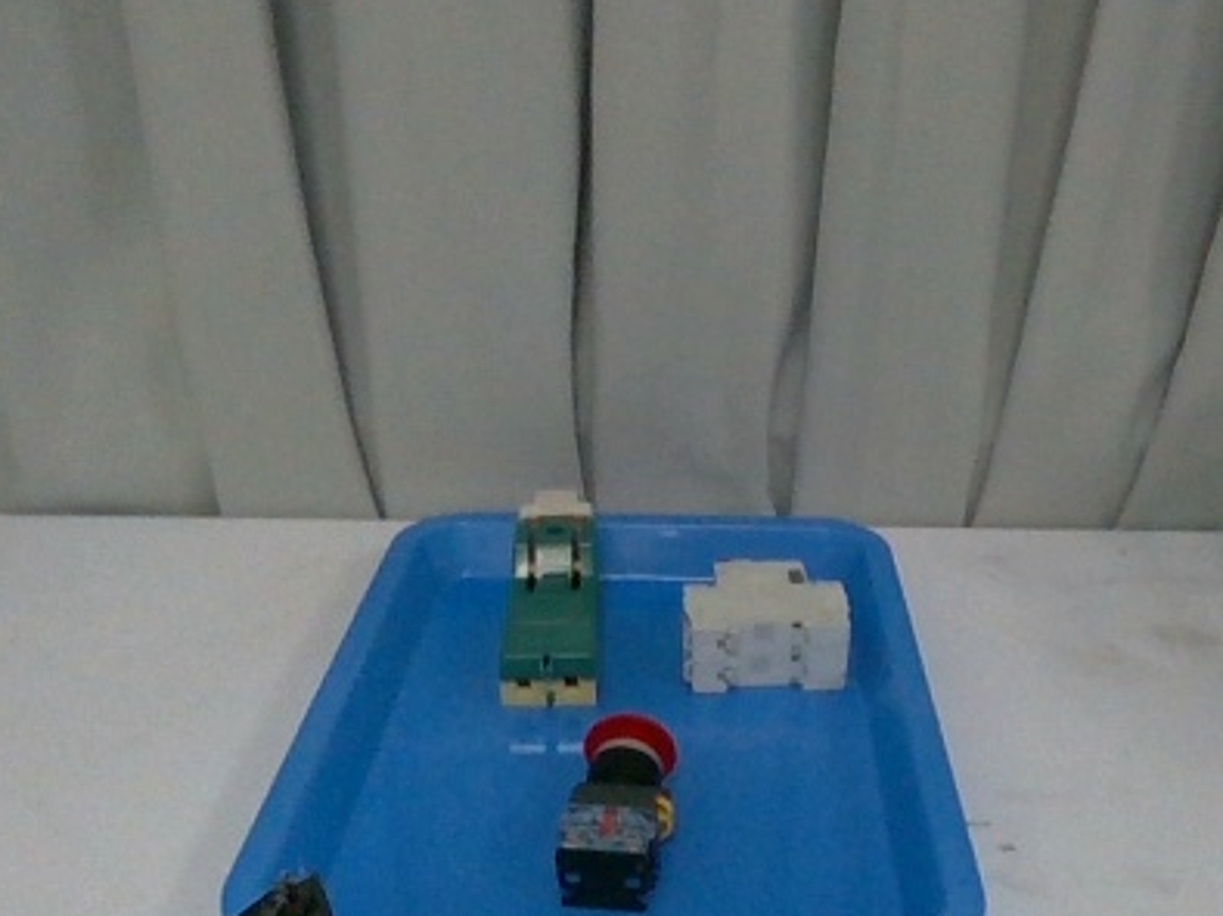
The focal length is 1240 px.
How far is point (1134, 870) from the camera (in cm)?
50.3
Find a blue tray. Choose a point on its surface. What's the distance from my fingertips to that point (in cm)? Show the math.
Where the fingertips would meet: pixel (812, 894), depth ≈ 10.2 cm
Blue tray: pixel (817, 861), depth ≈ 50.3 cm
Ahead = object depth - fingertip depth = 50.3 - 10.2 = 40.1 cm
Right of the fingertips ≈ 3.7 cm
Down from the fingertips ≈ 7.1 cm
Straight-line distance = √(ahead² + right² + down²) = √(40.1² + 3.7² + 7.1²) = 40.9 cm
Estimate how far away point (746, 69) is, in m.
0.597
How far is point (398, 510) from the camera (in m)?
0.744
